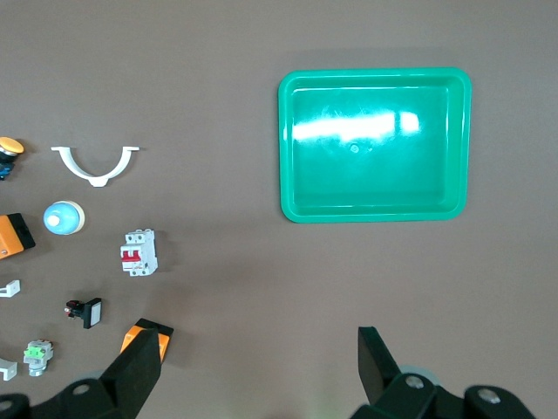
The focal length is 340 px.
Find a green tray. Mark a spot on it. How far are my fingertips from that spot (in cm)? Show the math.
Where the fingertips would meet: pixel (258, 333), depth ≈ 16.4 cm
Green tray: pixel (375, 214), depth ≈ 61.0 cm
Forward = object depth - fingertip depth = 61.0 - 16.4 = 44.6 cm
Right of the fingertips ≈ 18.1 cm
Down from the fingertips ≈ -5.4 cm
Total distance = √(forward² + right² + down²) = √(44.6² + 18.1² + (-5.4)²) = 48.4 cm
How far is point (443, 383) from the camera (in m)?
0.677
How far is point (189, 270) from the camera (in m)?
0.650
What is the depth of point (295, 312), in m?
0.659
